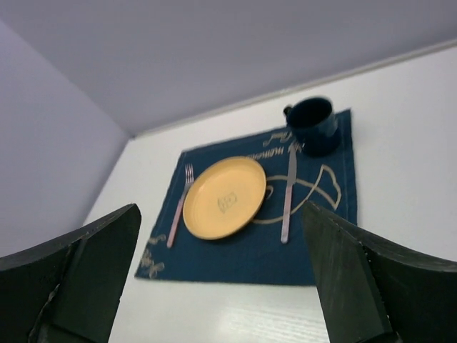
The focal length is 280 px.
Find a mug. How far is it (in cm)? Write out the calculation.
Pixel: (321, 132)
Opposite edges: (304, 99), (323, 155)
Size in pixels = √((323 − 304)² + (155 − 99)²) = 59 px
Real size ≈ 11.6 cm
Distance = focal length × real size ÷ size in pixels = 280 × 11.6 ÷ 59 = 55.1 cm
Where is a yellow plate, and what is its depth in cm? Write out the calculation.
Pixel: (224, 198)
Opposite edges: (190, 232), (258, 164)
Size in pixels = √((258 − 190)² + (232 − 164)²) = 96 px
Real size ≈ 19.9 cm
Distance = focal length × real size ÷ size in pixels = 280 × 19.9 ÷ 96 = 58.0 cm
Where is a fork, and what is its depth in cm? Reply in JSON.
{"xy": [189, 168], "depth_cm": 74.7}
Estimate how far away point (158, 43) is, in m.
0.729
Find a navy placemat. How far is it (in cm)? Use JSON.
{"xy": [251, 256], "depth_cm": 49.7}
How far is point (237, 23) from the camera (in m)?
0.643
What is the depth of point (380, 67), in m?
0.626
